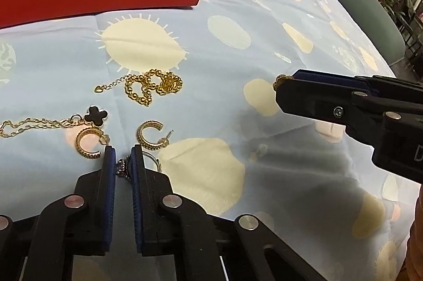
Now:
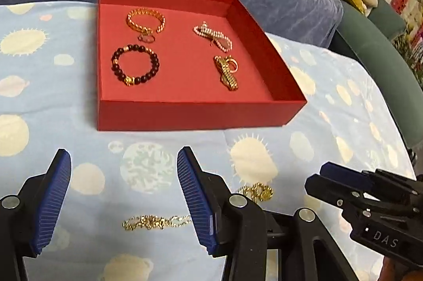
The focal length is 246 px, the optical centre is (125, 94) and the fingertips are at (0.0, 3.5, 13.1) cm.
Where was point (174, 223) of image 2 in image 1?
[6, 132]
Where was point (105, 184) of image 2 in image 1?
out of view
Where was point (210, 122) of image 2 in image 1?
[74, 6]
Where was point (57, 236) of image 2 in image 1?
out of view
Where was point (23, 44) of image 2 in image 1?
out of view
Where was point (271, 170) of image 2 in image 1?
[175, 53]
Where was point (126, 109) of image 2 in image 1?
out of view
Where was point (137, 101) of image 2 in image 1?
out of view
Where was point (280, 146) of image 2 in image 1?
[191, 29]
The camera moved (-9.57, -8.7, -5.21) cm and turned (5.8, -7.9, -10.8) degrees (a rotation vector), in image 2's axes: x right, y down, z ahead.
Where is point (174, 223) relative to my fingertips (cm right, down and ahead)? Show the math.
Same point in image 1: (6, 132)
Lens distortion: too large to triangulate
Depth by eye ≈ 18.5 cm
Right of the camera ≈ 4.2 cm
Down from the camera ≈ 11.0 cm
Offset = (right, down, depth) − fingertips = (4.2, 11.0, 18.5) − (0.0, 3.5, 13.1) = (4.2, 7.5, 5.4) cm
Between the fingers? no
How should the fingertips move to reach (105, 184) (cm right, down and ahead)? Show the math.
Same point in image 1: out of view, so can't triangulate
Depth by eye ≈ 20.0 cm
Right of the camera ≈ -1.7 cm
Down from the camera ≈ 7.7 cm
Offset = (right, down, depth) − fingertips = (-1.7, 7.7, 20.0) − (0.0, 3.5, 13.1) = (-1.7, 4.2, 6.9) cm
Between the fingers? no
